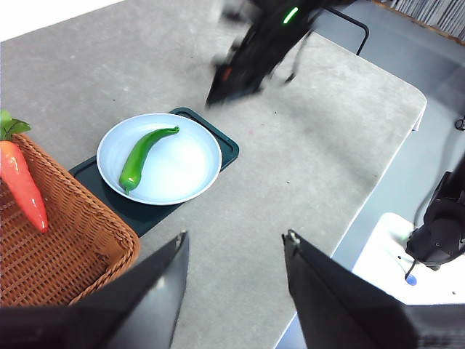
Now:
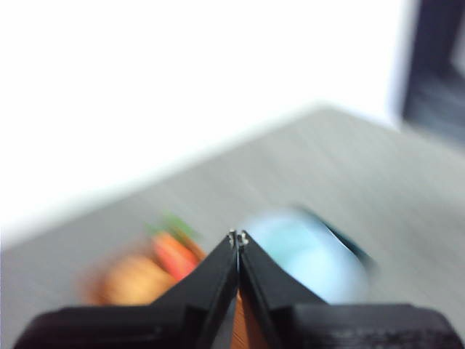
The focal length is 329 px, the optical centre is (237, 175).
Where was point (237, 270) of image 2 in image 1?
on the gripper
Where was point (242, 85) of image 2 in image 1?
out of view
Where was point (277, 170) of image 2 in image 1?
[154, 61]
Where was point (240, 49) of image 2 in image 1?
out of view
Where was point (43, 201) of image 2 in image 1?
out of view
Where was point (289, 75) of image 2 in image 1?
out of view
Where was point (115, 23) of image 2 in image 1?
out of view
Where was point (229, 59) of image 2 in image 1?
out of view
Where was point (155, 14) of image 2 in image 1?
out of view
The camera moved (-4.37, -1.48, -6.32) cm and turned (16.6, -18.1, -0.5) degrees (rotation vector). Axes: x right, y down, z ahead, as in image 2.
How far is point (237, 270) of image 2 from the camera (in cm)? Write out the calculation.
Same point in image 1: it moves with the camera, so can't triangulate
Depth: about 12.0 cm
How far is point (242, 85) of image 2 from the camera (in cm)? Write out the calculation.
Same point in image 1: out of view, so can't triangulate
Depth: about 97.2 cm
